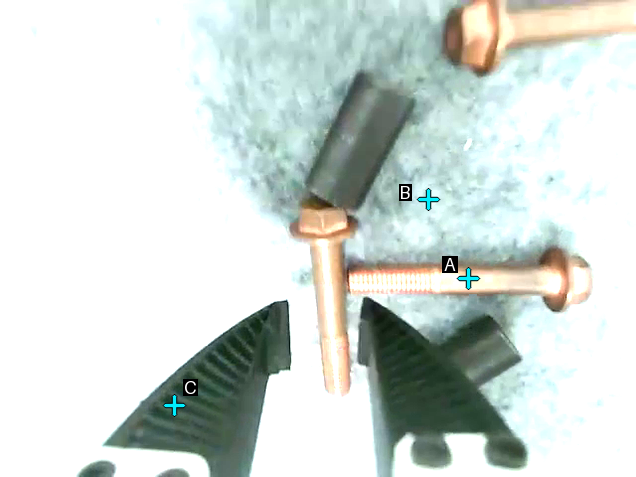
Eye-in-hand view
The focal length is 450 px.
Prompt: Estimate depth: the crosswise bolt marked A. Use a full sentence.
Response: From the lens, the crosswise bolt marked A is about 14.2 centimetres away.

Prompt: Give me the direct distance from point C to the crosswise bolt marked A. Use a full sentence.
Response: Measured point to point, point C and the crosswise bolt marked A are 9.5 centimetres apart.

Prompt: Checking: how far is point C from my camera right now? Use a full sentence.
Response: The depth at point C is 9.0 centimetres.

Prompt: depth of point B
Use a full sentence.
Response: From the lens, point B is about 14.3 centimetres away.

